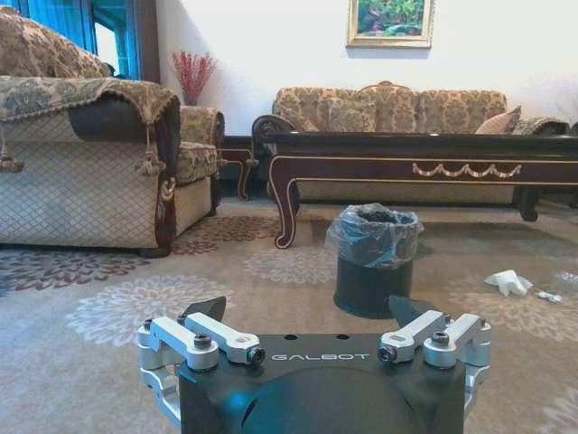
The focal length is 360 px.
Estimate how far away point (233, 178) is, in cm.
298.9
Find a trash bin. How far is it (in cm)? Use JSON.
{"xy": [372, 237], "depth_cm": 92.4}
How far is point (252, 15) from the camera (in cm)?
331.1
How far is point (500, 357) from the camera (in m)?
0.796
